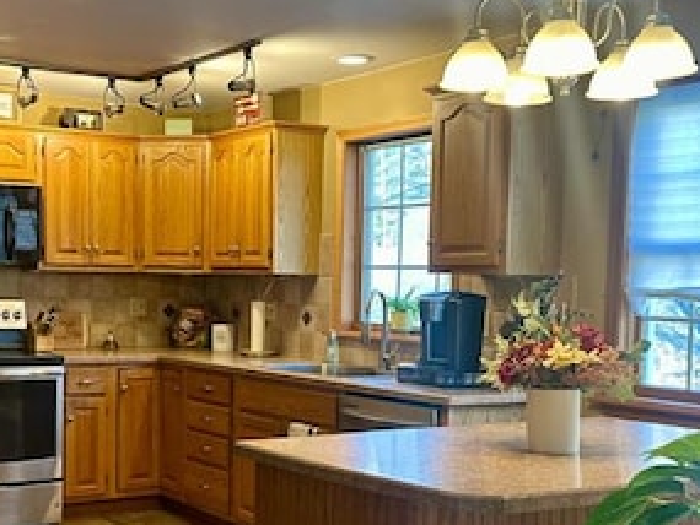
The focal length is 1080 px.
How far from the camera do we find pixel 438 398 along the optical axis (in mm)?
4313

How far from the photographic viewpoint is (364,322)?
5856 millimetres

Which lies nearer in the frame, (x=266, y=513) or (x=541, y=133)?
(x=266, y=513)

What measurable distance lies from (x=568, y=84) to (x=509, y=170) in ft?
5.18

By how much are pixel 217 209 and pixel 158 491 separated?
1715 mm

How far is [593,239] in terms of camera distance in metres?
4.53

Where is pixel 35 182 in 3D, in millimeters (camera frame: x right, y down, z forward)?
(-1806, -460, 6107)

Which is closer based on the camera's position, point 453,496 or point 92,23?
point 453,496

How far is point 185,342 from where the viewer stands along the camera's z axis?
6.79m

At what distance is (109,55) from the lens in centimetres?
530

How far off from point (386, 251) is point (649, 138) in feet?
5.90

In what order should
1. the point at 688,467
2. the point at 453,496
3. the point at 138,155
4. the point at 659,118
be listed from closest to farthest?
the point at 688,467
the point at 453,496
the point at 659,118
the point at 138,155

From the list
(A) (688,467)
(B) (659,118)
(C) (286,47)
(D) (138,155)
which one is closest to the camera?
(A) (688,467)

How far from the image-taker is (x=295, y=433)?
199 inches

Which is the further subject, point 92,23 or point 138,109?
point 138,109

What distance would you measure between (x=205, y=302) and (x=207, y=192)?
918 mm

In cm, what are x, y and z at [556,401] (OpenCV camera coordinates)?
(51, 35, 272)

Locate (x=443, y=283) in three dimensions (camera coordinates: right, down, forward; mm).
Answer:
(450, 108, 5360)

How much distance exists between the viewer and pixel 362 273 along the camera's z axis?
235 inches

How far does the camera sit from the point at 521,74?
9.36 feet

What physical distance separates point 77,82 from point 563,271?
2.99 meters

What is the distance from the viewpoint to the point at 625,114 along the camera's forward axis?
4441 mm

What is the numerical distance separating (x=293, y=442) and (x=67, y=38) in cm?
285
